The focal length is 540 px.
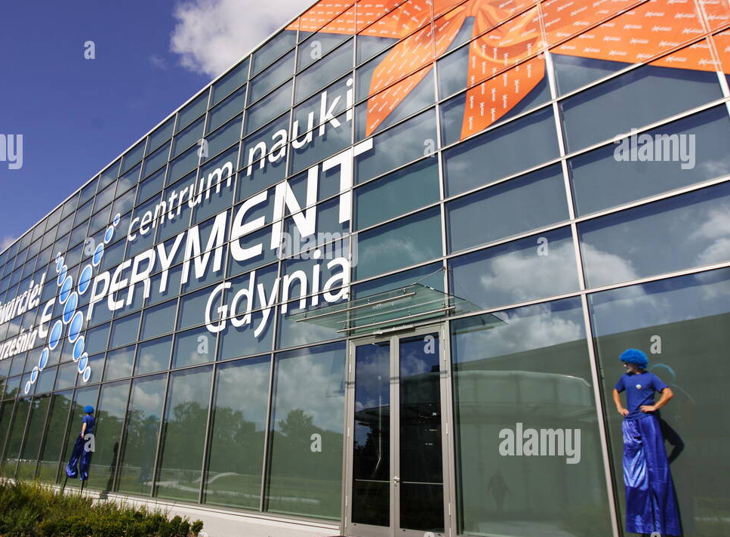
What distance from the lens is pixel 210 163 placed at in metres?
17.2

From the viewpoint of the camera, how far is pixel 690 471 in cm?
664

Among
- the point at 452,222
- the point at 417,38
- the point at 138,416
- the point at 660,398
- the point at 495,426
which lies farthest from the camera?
the point at 138,416

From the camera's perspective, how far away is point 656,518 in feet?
19.7

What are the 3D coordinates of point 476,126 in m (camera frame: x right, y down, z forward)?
(2.04, -2.62, 10.34)

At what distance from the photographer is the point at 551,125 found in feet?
30.7

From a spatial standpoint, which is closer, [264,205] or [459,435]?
[459,435]

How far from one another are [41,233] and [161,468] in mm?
19177

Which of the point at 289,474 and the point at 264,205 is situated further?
the point at 264,205

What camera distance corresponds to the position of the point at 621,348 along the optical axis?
7489mm

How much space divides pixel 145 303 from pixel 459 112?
11.5m

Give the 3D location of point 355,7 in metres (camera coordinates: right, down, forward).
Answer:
(-0.29, -6.77, 14.28)

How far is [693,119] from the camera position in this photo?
7945 mm

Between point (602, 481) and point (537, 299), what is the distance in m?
2.65

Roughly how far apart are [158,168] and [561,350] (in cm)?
1665

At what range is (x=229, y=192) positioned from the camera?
1571 cm

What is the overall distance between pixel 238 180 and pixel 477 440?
1038 cm

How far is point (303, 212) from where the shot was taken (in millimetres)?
12997

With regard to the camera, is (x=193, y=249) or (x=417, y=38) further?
(x=193, y=249)

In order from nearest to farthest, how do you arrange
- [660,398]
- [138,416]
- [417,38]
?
[660,398], [417,38], [138,416]

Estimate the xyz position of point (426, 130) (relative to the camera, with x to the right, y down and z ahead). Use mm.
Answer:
(1224, -2792, 11209)

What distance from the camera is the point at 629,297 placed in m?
7.70

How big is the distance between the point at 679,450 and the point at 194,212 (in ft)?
46.3
